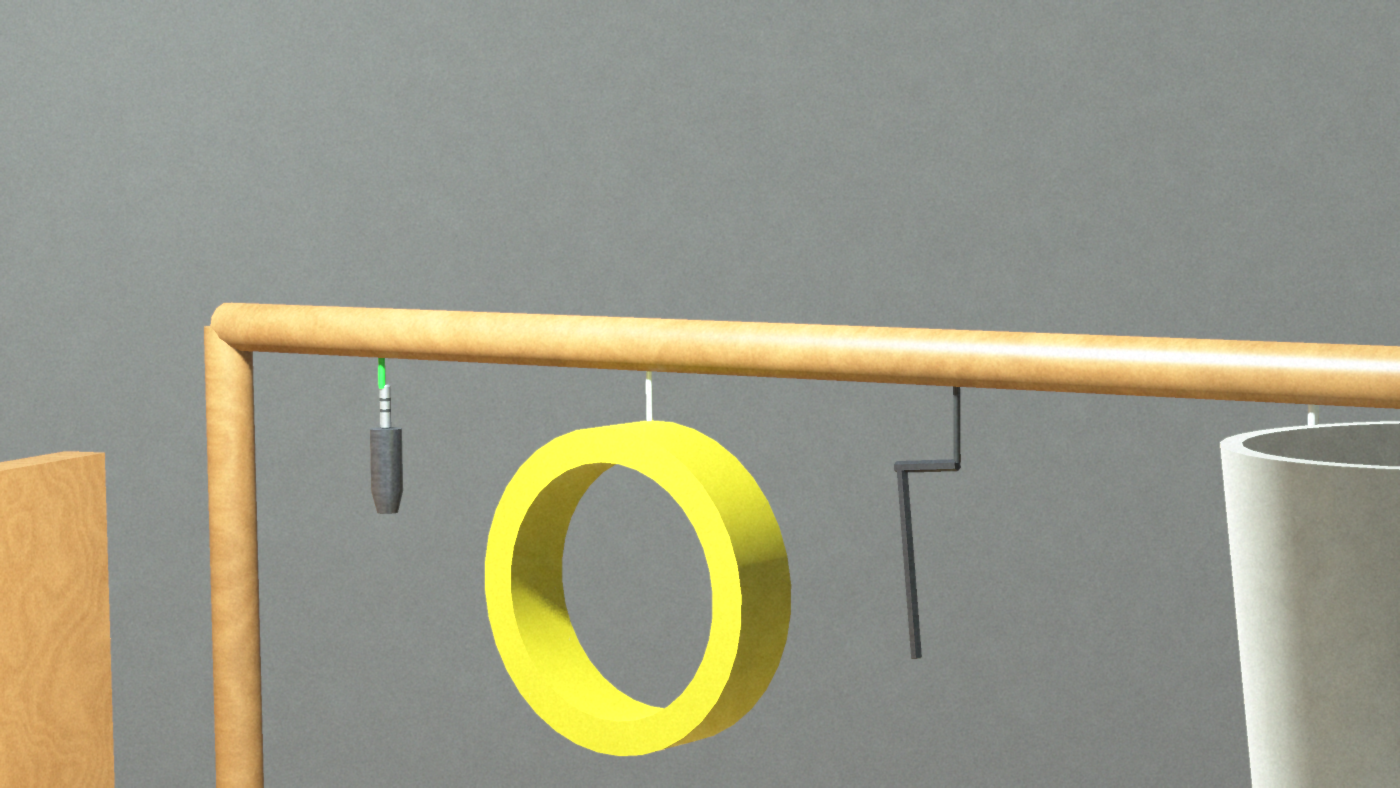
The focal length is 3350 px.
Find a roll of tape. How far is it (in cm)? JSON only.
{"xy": [542, 612], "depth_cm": 100.9}
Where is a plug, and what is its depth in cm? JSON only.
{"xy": [386, 459], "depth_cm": 105.9}
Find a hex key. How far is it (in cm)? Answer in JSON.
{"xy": [908, 538], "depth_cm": 93.6}
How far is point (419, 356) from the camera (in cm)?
104.4
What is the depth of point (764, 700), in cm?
406.8
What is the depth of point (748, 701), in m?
0.972
